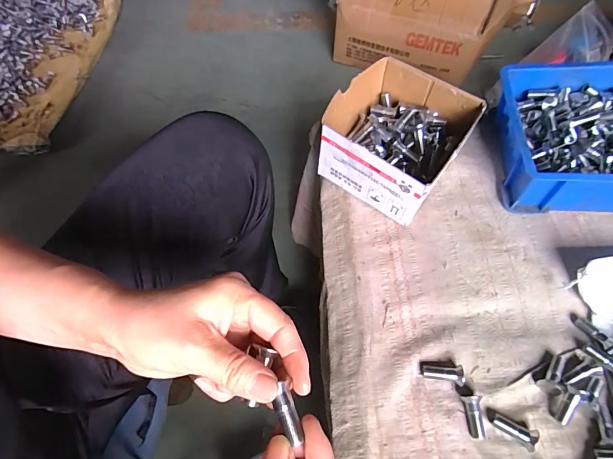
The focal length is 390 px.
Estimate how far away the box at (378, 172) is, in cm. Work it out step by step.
Endpoints: (427, 73), (352, 195)
Physical size ≈ 16.8 cm
Apparent size = √((427 − 352)² + (195 − 73)²) = 143 px
Depth = focal length × physical size / apparent size = 390 × 16.8 / 143 = 45.8 cm
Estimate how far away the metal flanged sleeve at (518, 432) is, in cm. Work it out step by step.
Endpoints: (491, 422), (537, 443)
Physical size ≈ 4.4 cm
Apparent size = √((537 − 491)² + (443 − 422)²) = 51 px
Depth = focal length × physical size / apparent size = 390 × 4.4 / 51 = 33.6 cm
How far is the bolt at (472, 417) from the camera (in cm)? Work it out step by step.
Endpoints: (470, 395), (475, 439)
Physical size ≈ 3.9 cm
Apparent size = √((475 − 470)² + (439 − 395)²) = 44 px
Depth = focal length × physical size / apparent size = 390 × 3.9 / 44 = 34.6 cm
